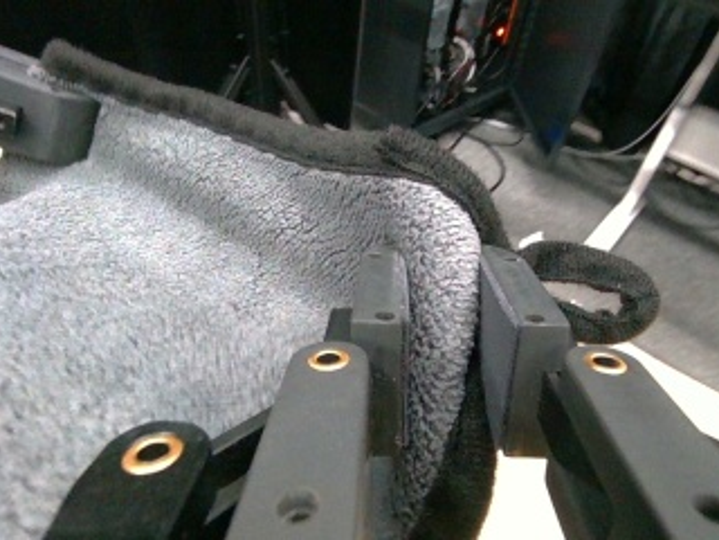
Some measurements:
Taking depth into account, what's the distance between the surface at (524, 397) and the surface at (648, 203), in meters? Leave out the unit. 1.715
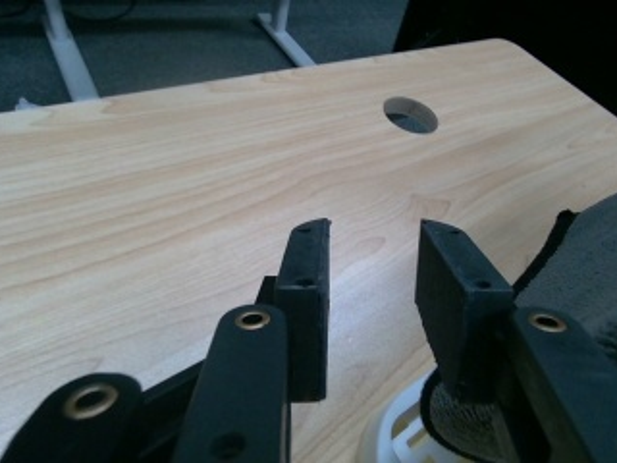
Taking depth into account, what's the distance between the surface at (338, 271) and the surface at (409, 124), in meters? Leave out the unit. 0.174
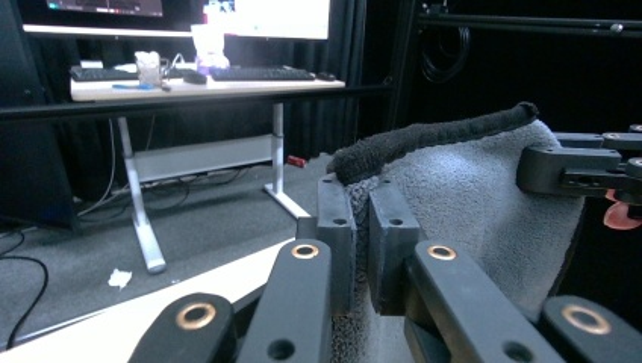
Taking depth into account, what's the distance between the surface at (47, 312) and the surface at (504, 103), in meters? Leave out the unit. 1.796
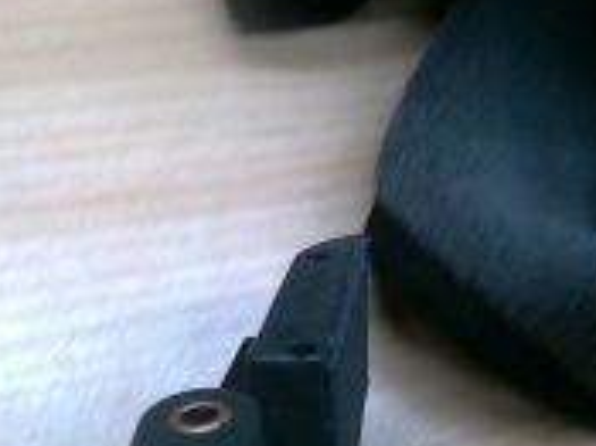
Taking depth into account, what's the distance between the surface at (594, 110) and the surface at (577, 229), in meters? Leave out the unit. 0.035
